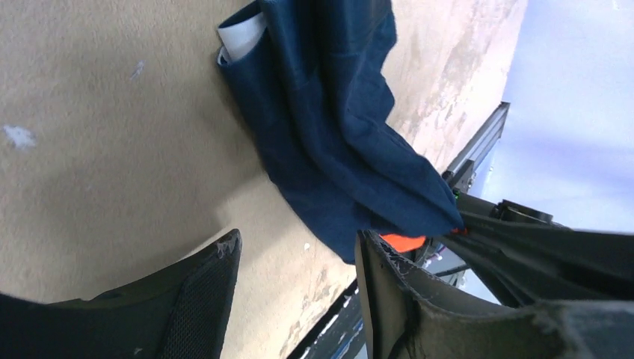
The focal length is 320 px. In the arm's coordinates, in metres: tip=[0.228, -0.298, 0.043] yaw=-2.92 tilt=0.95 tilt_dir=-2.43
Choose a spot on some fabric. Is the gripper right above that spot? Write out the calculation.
Fabric: at (355, 181)
Where the gripper would land: (253, 211)
Error right in the picture ≈ 0.029 m
Error up in the picture ≈ 0.020 m
Picture right, in the arm's axes = (cos(yaw), sin(yaw)) = (cos(-2.92), sin(-2.92)) = (-0.976, -0.220)
Picture up, in the arm's axes = (-sin(yaw), cos(yaw)) = (0.220, -0.976)
Move = error right · picture right + error up · picture up = 0.029 · (-0.976, -0.220) + 0.020 · (0.220, -0.976) = (-0.024, -0.026) m
Goal = tip + move = (0.228, -0.298) + (-0.024, -0.026) = (0.204, -0.324) m
Distance to move = √((-0.024)² + (-0.026)²) = 0.035 m
Lined up (within 0.02 m)? 0.035 ≥ 0.02, so no
